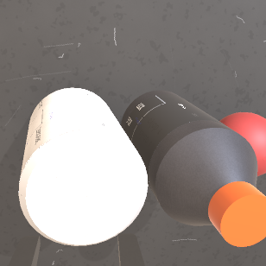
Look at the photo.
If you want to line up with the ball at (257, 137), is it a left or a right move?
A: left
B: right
B
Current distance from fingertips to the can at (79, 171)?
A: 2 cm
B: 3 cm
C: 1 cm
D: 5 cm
D
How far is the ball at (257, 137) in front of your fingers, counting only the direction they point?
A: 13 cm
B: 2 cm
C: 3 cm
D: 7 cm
A
